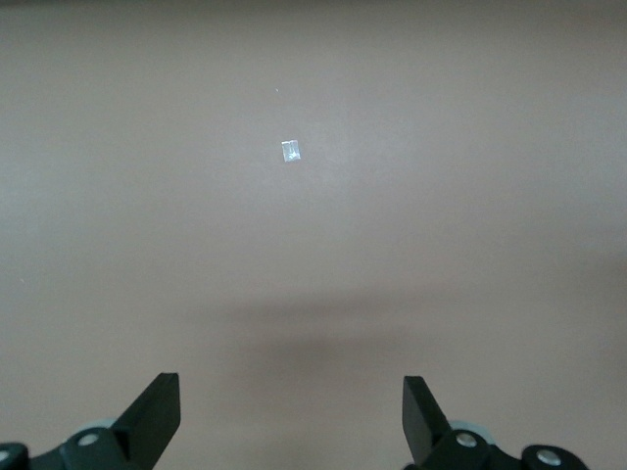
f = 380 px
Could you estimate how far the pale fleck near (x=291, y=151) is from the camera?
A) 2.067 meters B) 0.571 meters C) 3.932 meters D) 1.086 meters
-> B
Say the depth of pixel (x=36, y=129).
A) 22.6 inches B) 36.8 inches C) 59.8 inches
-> A
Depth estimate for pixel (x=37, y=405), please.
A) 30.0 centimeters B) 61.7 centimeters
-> B
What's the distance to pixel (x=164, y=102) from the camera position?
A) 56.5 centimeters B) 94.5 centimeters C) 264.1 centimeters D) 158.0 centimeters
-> A
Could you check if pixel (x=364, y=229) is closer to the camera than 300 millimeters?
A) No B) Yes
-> A
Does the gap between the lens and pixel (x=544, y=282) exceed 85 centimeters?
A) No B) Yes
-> A
